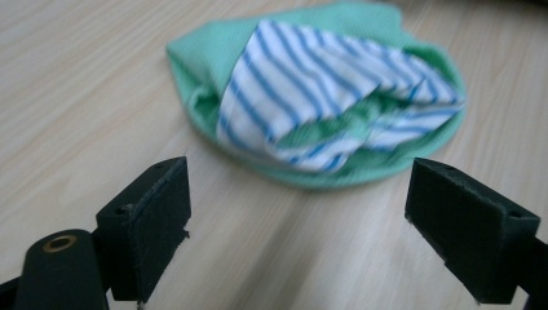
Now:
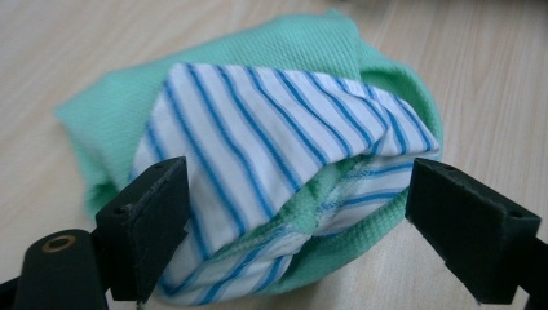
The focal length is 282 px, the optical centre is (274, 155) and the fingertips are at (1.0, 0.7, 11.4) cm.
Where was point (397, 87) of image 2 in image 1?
[430, 62]
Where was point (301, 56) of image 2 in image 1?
[358, 24]
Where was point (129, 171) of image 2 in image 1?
[228, 81]
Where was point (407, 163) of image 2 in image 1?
[436, 111]
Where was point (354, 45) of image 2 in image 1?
[397, 24]
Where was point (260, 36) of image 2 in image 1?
[326, 8]
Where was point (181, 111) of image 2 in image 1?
[269, 48]
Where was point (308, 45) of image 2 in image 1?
[362, 21]
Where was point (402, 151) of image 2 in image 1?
[433, 99]
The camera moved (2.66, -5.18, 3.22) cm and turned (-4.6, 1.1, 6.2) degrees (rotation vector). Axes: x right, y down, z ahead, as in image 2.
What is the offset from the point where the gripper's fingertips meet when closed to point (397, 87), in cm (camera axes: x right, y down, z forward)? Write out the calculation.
In image 1: (430, 62)
Lens distortion: small
Corrected for the turn = (430, 62) rotated by (4.6, -1.1, -6.2) degrees = (416, 21)
Disparity in y = 21 - 87 = -66 px
Pixels from centre = 21 - 155 = -134 px
Depth = (focal length * move down - pixels from centre * move ahead) / disparity = (282 * (-5.18) - (-134) * 3.22) / (-66) = (-1460.76 - (-431.48)) / (-66) = -1029.28 / (-66) = 15.6 cm
Right of the camera = (x - centre x) * depth / focal length = (397 - 274) * 15.6 / 282 = 6.8 cm
Down from the camera = (y - centre y) * depth / focal length = (87 - 155) * 15.6 / 282 = -3.8 cm
Offset = (right, down, depth) - fingertips = (6.8, -3.8, 15.6) - (1.0, 0.7, 11.4) = (5.8, -4.5, 4.2) cm
Between the fingers? no
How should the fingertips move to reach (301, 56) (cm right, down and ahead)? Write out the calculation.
In image 1: (358, 24)
Lens distortion: small
Corrected for the turn = (358, 24) rotated by (4.6, -1.1, -6.2) degrees = (339, -12)
Disparity in y = -12 - 56 = -68 px
Pixels from centre = -12 - 155 = -167 px
Depth = (focal length * move down - pixels from centre * move ahead) / disparity = (282 * (-5.18) - (-167) * 3.22) / (-68) = (-1460.76 - (-537.74)) / (-68) = -923.02 / (-68) = 13.6 cm
Right of the camera = (x - centre x) * depth / focal length = (301 - 274) * 13.6 / 282 = 1.3 cm
Down from the camera = (y - centre y) * depth / focal length = (56 - 155) * 13.6 / 282 = -4.8 cm
Offset = (right, down, depth) - fingertips = (1.3, -4.8, 13.6) - (1.0, 0.7, 11.4) = (0.3, -5.5, 2.2) cm
Between the fingers? no
